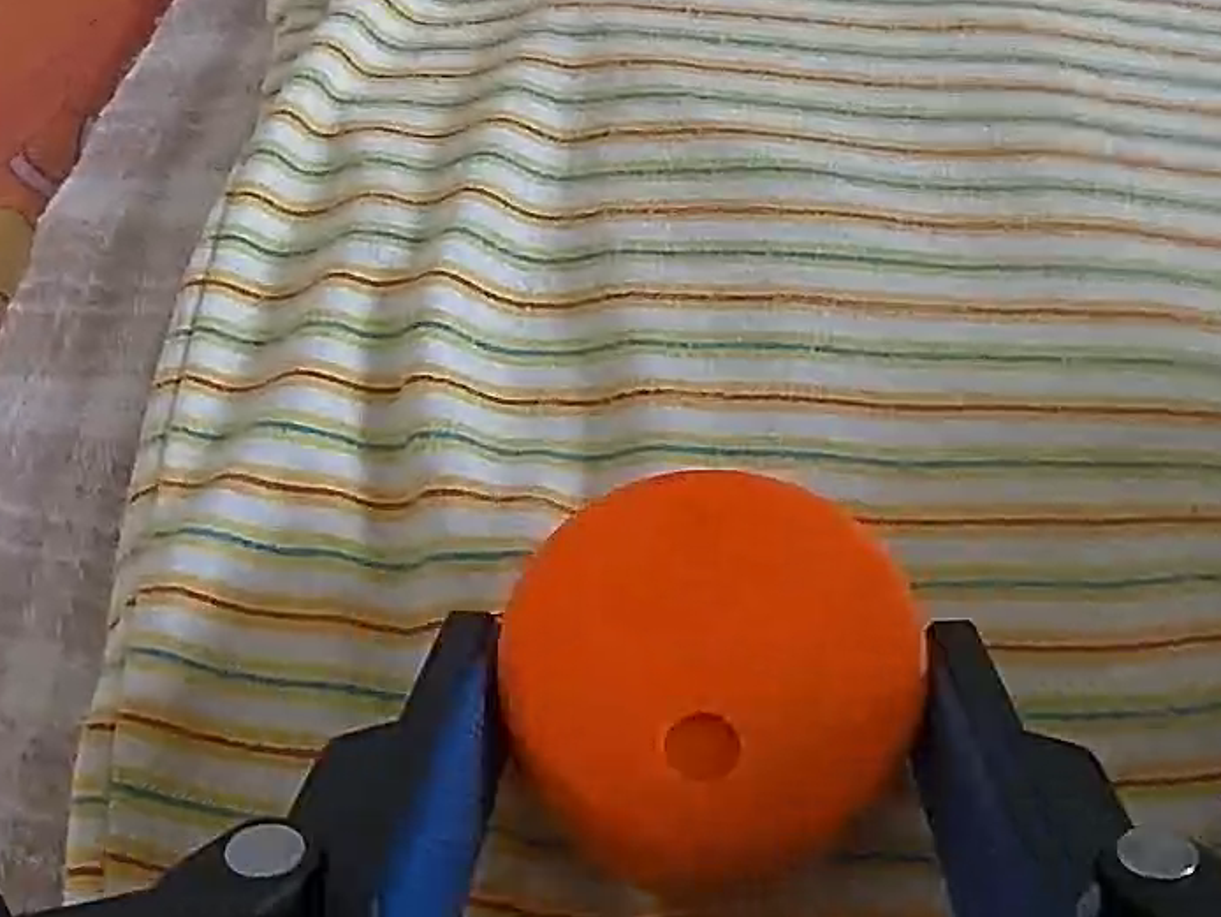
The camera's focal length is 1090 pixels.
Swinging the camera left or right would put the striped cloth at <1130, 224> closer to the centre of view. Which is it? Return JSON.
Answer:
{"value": "right"}
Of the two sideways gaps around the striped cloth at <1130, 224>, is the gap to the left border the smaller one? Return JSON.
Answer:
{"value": "no"}
